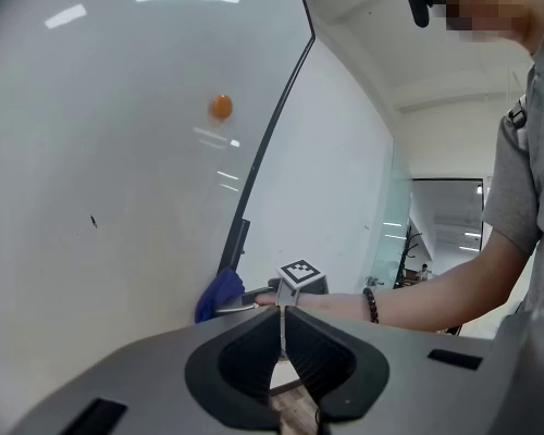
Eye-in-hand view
The surface at (233, 306) is at a depth of 0.24 m.
The surface at (308, 84) is at a depth of 0.81 m.
The surface at (408, 195) is at a depth of 1.66 m.
